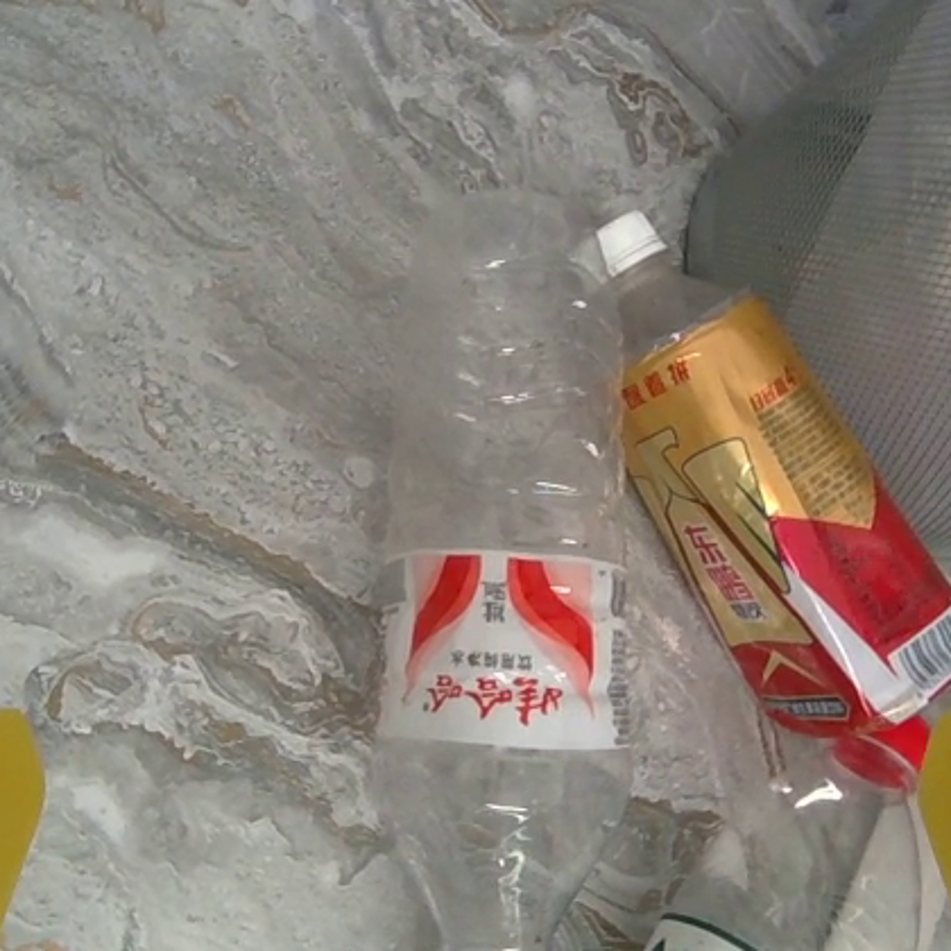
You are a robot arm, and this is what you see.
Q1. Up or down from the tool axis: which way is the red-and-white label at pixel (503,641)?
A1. down

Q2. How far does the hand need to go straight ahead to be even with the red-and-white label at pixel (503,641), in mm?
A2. 103

